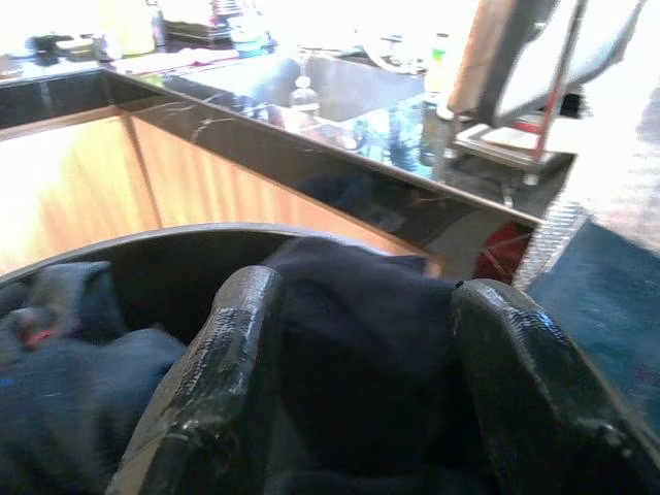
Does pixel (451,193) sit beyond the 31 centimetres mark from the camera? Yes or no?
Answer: Yes
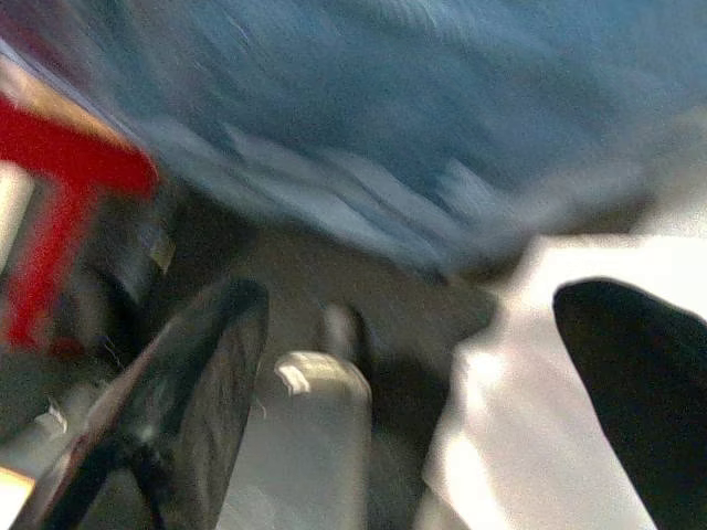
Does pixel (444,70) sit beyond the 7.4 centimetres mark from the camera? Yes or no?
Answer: Yes
